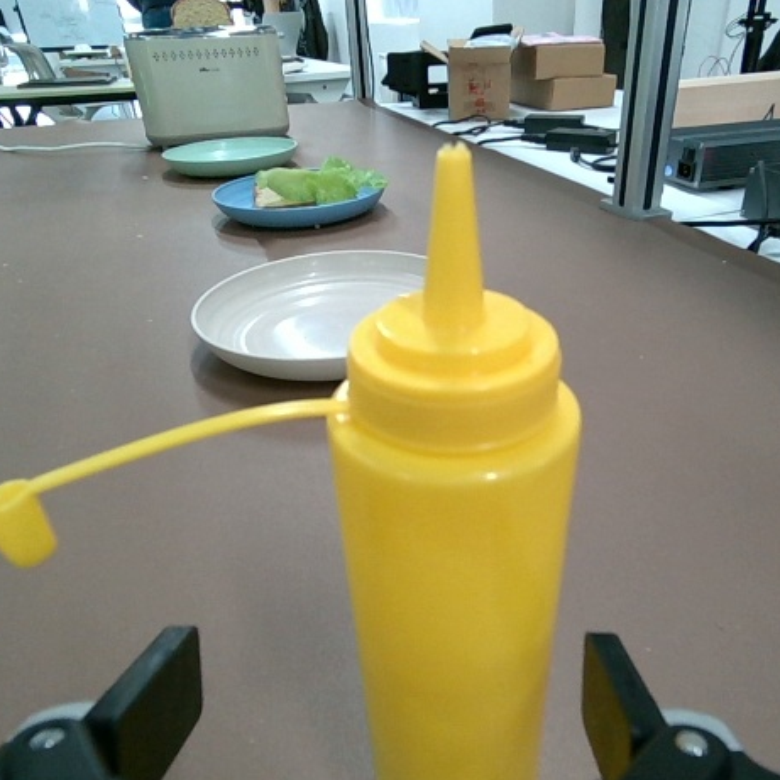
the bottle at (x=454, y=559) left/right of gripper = right
